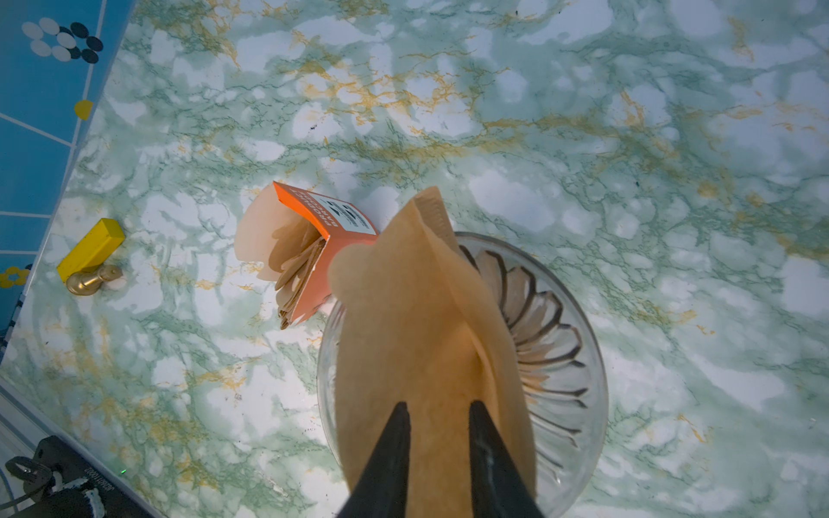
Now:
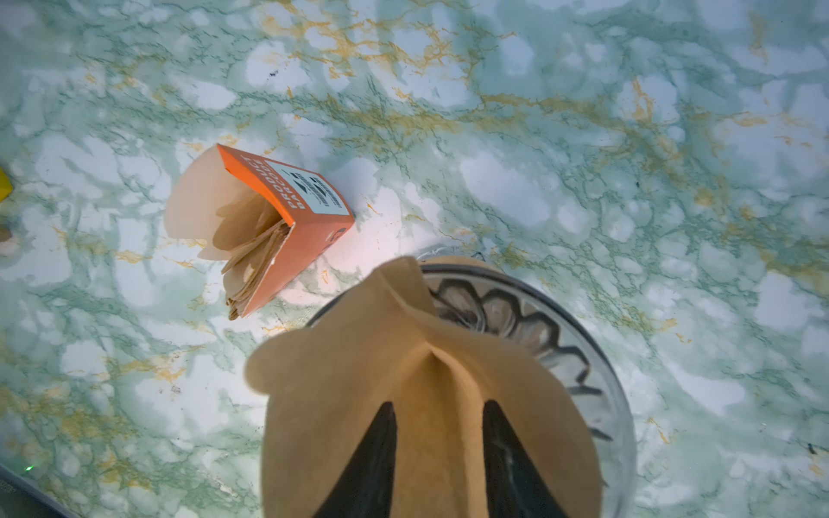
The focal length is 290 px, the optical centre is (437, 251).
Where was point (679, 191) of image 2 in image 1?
[680, 186]
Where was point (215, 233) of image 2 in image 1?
[270, 253]
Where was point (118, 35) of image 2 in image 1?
[201, 114]
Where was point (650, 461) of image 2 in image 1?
[686, 462]
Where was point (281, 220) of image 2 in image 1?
[320, 237]
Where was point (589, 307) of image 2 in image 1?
[602, 303]
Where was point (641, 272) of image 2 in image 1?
[652, 266]
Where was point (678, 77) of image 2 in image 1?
[665, 83]
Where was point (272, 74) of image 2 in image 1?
[312, 128]
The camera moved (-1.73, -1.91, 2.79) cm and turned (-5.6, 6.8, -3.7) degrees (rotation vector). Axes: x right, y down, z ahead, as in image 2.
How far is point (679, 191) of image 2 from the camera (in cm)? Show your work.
Match in image 1: (680, 186)
Lens distortion: small
Without the rotation = (680, 186) rotated by (5.6, -6.8, 3.7) degrees = (635, 176)
Shift in x = 635 - 679 = -44 px
Pixels from centre = 635 - 437 = 198 px
Depth = (focal length * move right - pixels from centre * move ahead) / shift = (290 * (-1.73) - 198 * 2.79) / (-44) = (-501.7 - 552.42) / (-44) = -1054.12 / (-44) = 24.0 cm
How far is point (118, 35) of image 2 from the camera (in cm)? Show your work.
Match in image 1: (201, 114)
Lens distortion: small, but non-square pixels can throw off triangulation
Depth ≈ 27.1 cm
